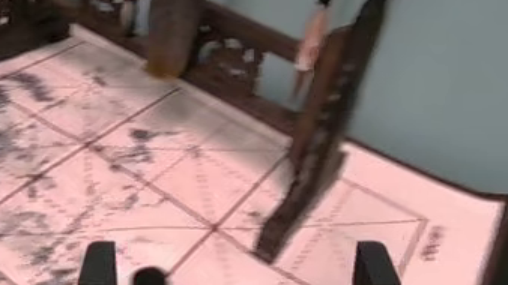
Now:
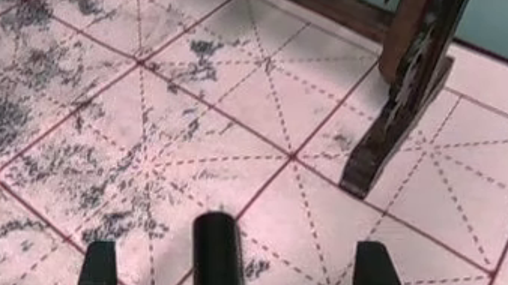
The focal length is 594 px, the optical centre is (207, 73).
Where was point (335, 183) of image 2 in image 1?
[249, 250]
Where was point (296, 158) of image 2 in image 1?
[218, 229]
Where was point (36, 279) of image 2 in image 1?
out of view
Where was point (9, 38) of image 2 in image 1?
out of view
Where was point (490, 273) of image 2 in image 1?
out of view
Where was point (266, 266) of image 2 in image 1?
out of view
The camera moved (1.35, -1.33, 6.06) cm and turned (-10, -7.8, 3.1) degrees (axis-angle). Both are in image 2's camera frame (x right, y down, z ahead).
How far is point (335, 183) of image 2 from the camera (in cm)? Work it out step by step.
Same point in image 1: (249, 250)
Lens distortion: small
Corrected for the turn = (249, 250) rotated by (10, 7.8, -3.1) degrees = (335, 139)
Shift in y = 139 − 183 = -44 px
Pixels from centre = 139 − 73 = 66 px
Depth = (focal length × move down − pixels from centre × move ahead) ÷ shift = (594 × (-1.33) − 66 × 6.06) ÷ (-44) = (-790.02 − 399.96) ÷ (-44) = -1189.98 ÷ (-44) = 27.0 cm
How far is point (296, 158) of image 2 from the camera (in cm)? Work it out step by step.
Same point in image 1: (218, 229)
Lens distortion: small
Corrected for the turn = (218, 229) rotated by (10, 7.8, -3.1) degrees = (304, 120)
Shift in y = 120 − 158 = -38 px
Pixels from centre = 120 − 73 = 47 px
Depth = (focal length × move down − pixels from centre × move ahead) ÷ shift = (594 × (-1.33) − 47 × 6.06) ÷ (-38) = (-790.02 − 284.82) ÷ (-38) = -1074.84 ÷ (-38) = 28.3 cm
